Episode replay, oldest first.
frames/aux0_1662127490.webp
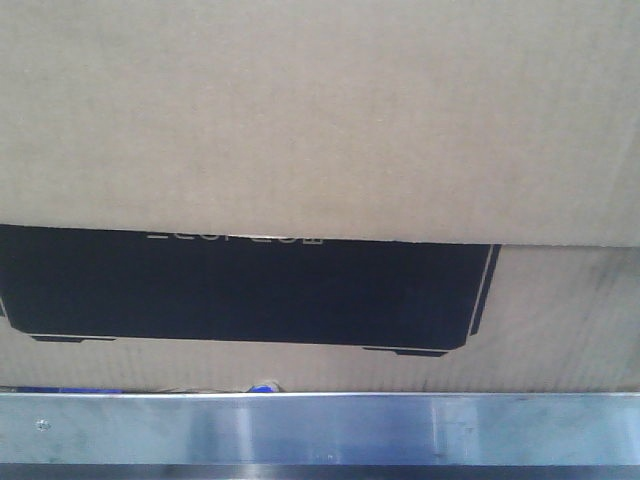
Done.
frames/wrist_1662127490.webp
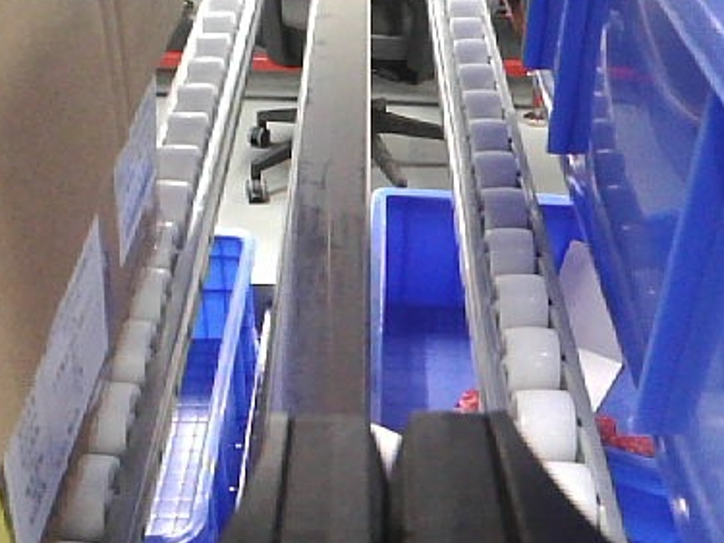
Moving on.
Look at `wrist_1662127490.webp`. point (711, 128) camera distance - 274 mm
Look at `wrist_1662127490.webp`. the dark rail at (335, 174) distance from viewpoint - 482 mm
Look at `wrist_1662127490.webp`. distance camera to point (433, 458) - 98 mm
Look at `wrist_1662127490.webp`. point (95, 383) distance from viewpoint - 388 mm
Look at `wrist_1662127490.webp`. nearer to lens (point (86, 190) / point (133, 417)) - Point (86, 190)
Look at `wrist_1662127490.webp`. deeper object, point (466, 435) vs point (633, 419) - Point (633, 419)
